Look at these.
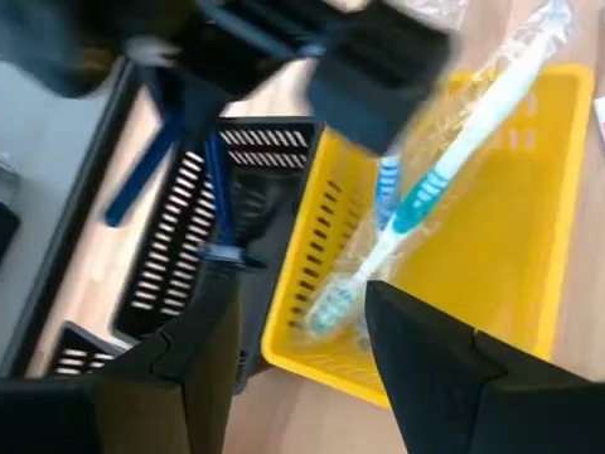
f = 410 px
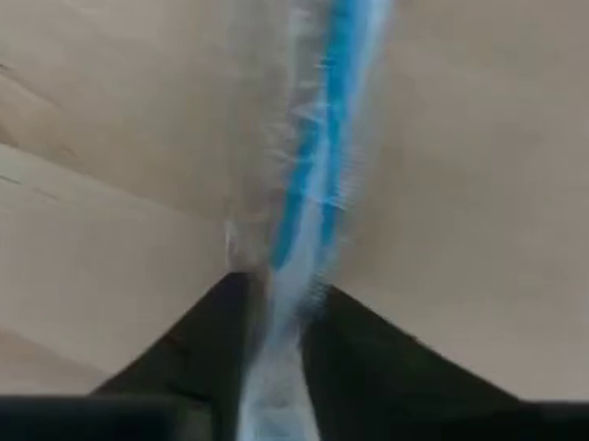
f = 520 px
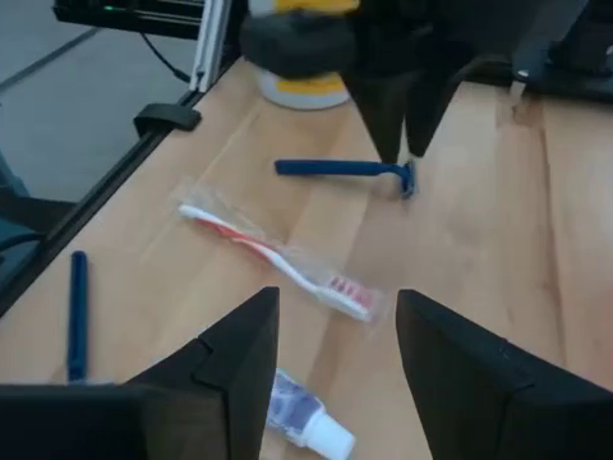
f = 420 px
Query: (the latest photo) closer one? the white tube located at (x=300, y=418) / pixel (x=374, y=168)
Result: white tube located at (x=300, y=418)
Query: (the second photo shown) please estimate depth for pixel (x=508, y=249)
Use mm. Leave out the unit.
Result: 109
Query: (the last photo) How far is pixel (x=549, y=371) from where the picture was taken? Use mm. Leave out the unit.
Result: 64
